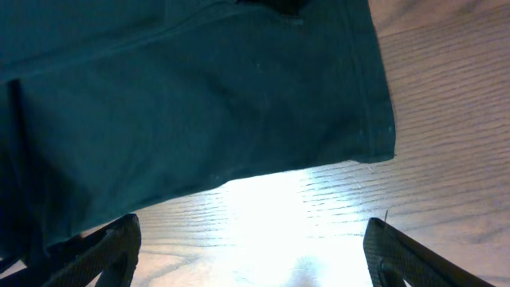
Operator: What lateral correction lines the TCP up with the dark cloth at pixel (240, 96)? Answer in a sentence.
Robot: The off-center distance of the dark cloth at pixel (240, 96) from the gripper centerline is 0.4in left.
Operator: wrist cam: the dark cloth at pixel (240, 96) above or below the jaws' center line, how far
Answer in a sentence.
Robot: In end-effector coordinates, the vertical delta from the gripper's pointing axis to the dark cloth at pixel (240, 96) is 0.7in up.
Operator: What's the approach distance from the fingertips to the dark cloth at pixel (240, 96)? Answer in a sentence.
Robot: Along the gripper's pointing direction, the dark cloth at pixel (240, 96) lies ahead of the fingertips by 5.5in.
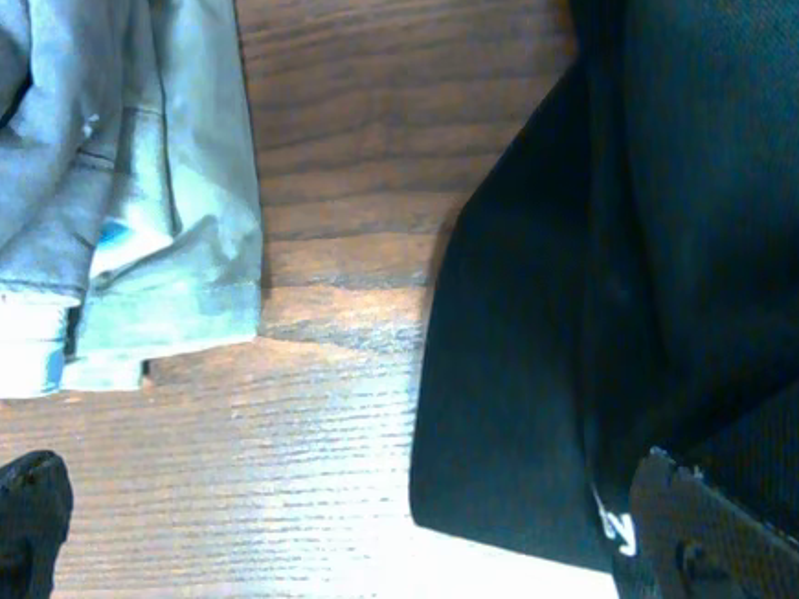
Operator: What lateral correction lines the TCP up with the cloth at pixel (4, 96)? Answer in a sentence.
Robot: The off-center distance of the cloth at pixel (4, 96) from the gripper centerline is 3.0in left.
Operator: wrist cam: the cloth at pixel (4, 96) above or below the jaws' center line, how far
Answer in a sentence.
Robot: In end-effector coordinates, the vertical delta from the gripper's pointing axis to the cloth at pixel (4, 96) is 1.9in up.
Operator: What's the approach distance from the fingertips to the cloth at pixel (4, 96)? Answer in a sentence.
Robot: Along the gripper's pointing direction, the cloth at pixel (4, 96) lies ahead of the fingertips by 2.4in.
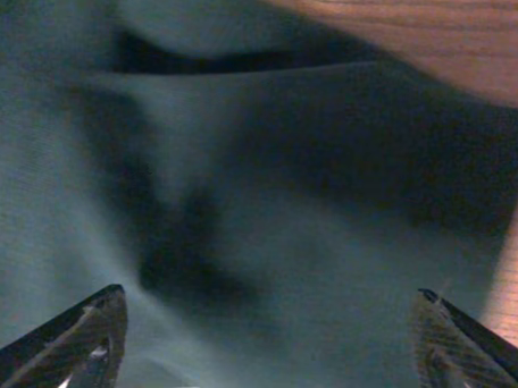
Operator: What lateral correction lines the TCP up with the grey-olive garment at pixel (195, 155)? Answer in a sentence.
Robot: The off-center distance of the grey-olive garment at pixel (195, 155) from the gripper centerline is 1.3in left.
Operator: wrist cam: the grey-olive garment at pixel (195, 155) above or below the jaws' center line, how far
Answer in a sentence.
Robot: In end-effector coordinates, the vertical delta from the gripper's pointing axis to the grey-olive garment at pixel (195, 155) is 0.5in up.
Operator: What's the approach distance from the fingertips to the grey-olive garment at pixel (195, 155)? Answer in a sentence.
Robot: Along the gripper's pointing direction, the grey-olive garment at pixel (195, 155) lies ahead of the fingertips by 3.2in.
